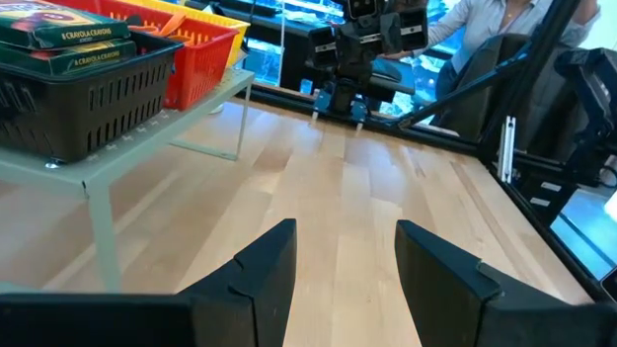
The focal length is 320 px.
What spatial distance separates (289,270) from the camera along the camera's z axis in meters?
0.09

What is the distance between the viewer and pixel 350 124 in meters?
0.77

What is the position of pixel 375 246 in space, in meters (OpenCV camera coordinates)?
(0.082, 0.089, 0.388)

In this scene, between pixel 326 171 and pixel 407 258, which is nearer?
pixel 407 258

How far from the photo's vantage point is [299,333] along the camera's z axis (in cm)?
26.8

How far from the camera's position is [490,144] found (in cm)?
74.9

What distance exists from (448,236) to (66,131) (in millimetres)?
437

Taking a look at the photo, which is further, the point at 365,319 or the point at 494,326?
the point at 365,319

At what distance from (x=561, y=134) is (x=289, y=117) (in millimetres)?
1050

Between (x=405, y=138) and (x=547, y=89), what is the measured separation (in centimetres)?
73.7

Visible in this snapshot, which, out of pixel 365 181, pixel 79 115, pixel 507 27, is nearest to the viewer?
pixel 79 115

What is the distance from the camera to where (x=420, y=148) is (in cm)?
73.1

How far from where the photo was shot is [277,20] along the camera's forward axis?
107.6 cm

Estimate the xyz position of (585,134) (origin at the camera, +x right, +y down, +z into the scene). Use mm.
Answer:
(656, -91, 737)

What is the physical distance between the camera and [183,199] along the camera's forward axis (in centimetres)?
39.0

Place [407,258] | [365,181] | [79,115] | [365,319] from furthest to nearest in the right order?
[365,181]
[365,319]
[79,115]
[407,258]

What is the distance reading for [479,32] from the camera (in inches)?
57.58

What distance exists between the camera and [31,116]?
15.8 centimetres

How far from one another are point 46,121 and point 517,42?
134.9cm

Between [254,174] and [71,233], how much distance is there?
230 millimetres

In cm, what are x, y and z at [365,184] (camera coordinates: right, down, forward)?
(9.4, 1.8, 52.3)

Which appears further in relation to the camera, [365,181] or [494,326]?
[365,181]

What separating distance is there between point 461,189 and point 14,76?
609 millimetres
